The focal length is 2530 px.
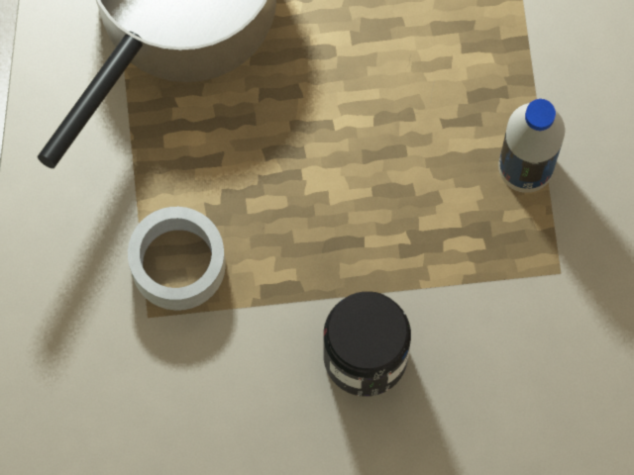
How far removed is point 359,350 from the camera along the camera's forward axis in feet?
8.34

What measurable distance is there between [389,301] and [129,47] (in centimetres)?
38.3

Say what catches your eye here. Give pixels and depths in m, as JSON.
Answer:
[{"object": "jar", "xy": [366, 343], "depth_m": 2.544}]

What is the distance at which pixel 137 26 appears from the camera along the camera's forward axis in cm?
275.6

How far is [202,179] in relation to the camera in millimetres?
2715

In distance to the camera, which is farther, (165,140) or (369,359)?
(165,140)

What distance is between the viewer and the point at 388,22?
2.76 metres

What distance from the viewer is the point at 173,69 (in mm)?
2703

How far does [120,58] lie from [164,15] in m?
0.15

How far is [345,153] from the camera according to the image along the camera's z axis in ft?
8.93

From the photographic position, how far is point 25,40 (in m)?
2.76

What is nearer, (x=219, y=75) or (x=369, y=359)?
(x=369, y=359)

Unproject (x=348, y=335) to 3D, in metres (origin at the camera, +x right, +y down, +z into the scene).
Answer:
(0.031, 0.099, 2.546)

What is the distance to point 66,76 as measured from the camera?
2.75 meters

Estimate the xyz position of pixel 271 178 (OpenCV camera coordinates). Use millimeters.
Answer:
(-48, -63, 2715)

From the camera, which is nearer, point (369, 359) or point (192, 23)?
point (369, 359)

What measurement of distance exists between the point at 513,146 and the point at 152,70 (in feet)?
1.36

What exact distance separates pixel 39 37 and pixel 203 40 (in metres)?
0.18
